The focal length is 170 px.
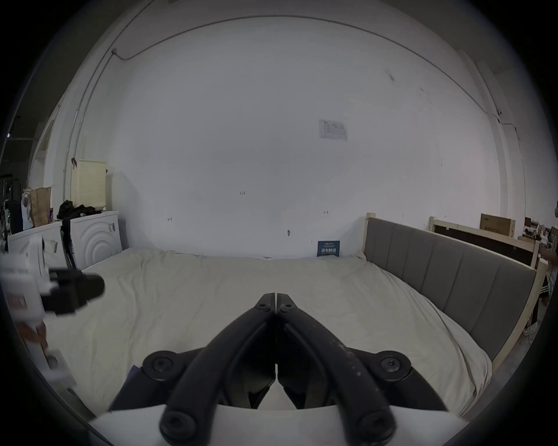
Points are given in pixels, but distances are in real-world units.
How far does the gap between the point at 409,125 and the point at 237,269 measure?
1.922m

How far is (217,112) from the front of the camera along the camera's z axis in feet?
3.455

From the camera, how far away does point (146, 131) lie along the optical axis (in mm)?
1051

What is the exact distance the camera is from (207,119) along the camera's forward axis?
1.061 metres

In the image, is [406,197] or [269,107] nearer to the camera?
[269,107]

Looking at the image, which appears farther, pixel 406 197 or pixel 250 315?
pixel 406 197

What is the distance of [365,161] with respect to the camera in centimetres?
112.7

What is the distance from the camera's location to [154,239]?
1196 millimetres

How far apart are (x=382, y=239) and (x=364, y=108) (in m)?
1.093

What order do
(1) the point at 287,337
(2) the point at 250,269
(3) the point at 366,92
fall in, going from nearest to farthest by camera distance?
(1) the point at 287,337, (2) the point at 250,269, (3) the point at 366,92

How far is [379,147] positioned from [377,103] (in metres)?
0.448

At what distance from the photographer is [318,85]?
3.347 ft

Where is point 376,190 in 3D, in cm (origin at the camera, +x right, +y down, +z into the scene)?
(77.6, -26.9, 115.9)

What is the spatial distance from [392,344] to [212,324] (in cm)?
58.7

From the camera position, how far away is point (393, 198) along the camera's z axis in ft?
3.834

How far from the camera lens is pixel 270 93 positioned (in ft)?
3.394

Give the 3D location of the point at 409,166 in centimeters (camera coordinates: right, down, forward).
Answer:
(117.3, -51.2, 112.5)

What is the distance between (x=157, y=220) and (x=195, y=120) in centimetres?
90.0

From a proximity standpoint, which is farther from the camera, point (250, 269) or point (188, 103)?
point (188, 103)

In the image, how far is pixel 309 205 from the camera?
1.173m

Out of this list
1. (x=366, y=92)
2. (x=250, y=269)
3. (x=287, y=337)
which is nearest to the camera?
(x=287, y=337)

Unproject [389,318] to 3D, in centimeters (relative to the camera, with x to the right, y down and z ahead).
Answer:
(39.6, 34.4, 44.4)

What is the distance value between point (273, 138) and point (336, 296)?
108.0 centimetres
